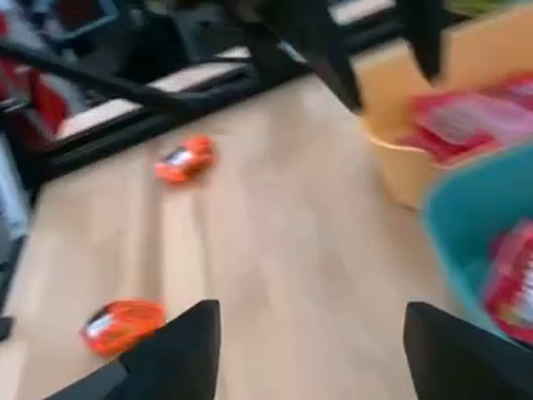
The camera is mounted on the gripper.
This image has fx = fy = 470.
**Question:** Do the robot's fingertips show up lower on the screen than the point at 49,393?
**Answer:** no

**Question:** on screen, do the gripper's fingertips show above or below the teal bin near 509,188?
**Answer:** below

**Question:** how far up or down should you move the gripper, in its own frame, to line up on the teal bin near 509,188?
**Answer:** down by 2.3 centimetres

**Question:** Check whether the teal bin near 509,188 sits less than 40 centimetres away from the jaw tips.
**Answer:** yes

